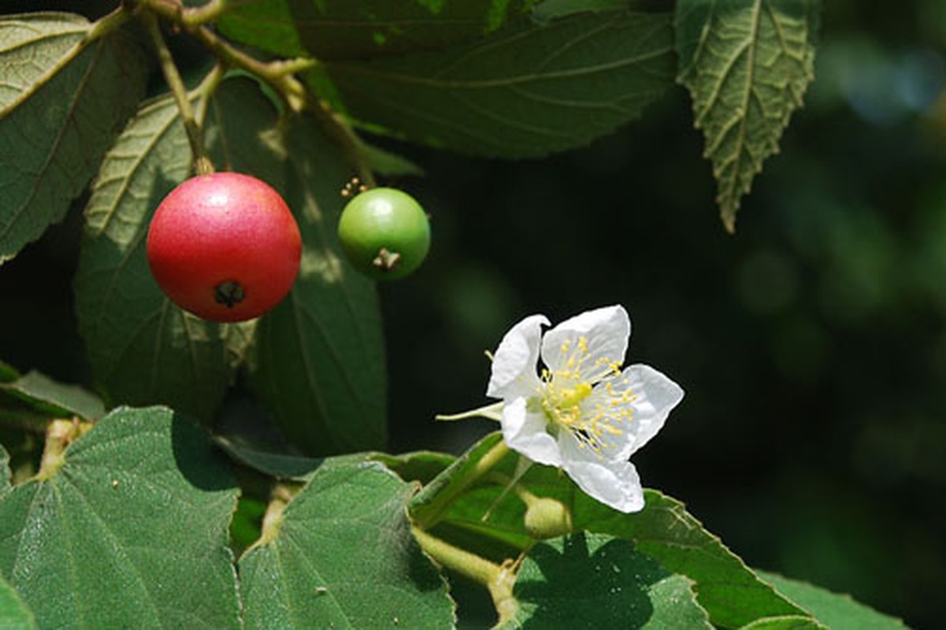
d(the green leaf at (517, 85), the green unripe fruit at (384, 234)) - 2.3 centimeters
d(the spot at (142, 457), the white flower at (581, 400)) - 3.7 centimeters
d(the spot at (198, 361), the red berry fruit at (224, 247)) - 2.5 centimeters
